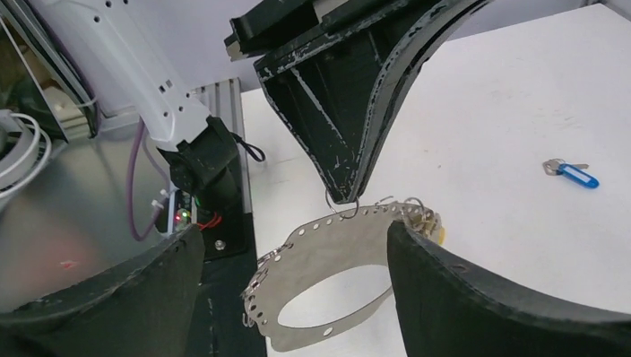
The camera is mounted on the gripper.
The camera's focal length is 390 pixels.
the surface at (522, 174) camera distance:
522mm
range offset the surface at (192, 153) behind the surface at (328, 260):
230mm
the surface at (467, 34)/the surface at (19, 46) closer to camera:
the surface at (19, 46)
spatial distance the surface at (19, 46) to the surface at (85, 173):
240mm
the surface at (85, 173) observed depth:
666mm
